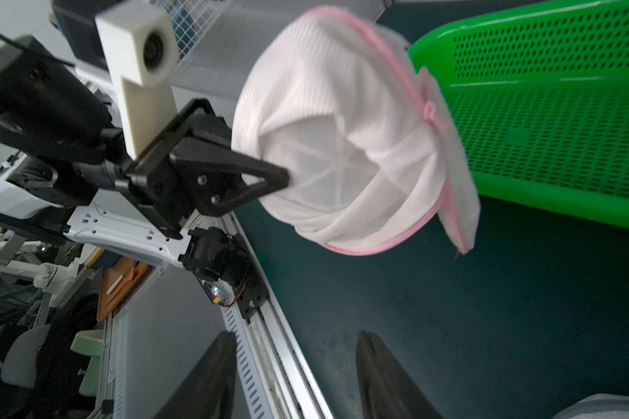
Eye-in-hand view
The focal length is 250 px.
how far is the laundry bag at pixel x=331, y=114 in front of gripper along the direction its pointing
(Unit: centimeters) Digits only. 8.3
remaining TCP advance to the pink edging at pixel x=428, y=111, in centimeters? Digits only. 9.2
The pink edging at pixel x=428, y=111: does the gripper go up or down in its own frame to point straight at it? up
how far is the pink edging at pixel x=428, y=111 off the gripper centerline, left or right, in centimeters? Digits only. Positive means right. 7.8
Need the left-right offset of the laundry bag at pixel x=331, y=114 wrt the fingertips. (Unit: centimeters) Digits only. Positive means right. 2.0
